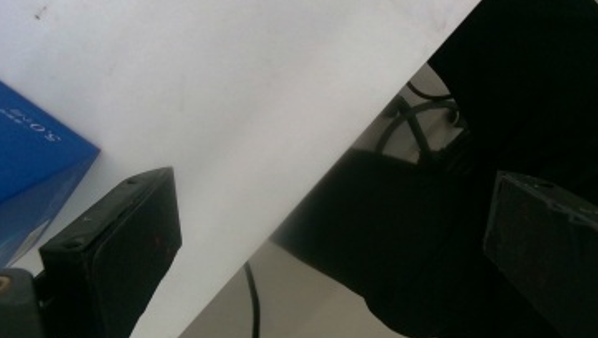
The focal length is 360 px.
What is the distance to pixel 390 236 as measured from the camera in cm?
40.0

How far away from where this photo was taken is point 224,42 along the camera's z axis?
23.2 cm

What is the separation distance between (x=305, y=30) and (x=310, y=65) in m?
0.023

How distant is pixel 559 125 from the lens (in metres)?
0.381

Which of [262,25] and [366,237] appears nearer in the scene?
[262,25]

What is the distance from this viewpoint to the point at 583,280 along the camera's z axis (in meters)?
0.068

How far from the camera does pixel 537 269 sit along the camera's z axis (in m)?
0.080

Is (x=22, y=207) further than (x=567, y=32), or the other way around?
(x=567, y=32)

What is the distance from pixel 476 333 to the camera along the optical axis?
38.4 centimetres

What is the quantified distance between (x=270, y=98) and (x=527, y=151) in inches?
12.62

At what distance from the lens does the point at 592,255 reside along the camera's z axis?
66 millimetres

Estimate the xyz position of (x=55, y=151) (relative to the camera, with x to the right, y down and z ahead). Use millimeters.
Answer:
(-138, -10, 200)

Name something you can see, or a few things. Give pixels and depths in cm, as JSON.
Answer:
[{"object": "box", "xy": [2, 151], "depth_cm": 17.0}]

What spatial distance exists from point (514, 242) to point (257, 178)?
0.627ft

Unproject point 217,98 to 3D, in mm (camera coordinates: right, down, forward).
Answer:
(-55, -47, 241)

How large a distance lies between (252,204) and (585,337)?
215 mm

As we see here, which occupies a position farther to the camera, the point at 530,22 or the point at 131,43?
the point at 530,22

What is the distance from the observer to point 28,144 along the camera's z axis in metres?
0.188
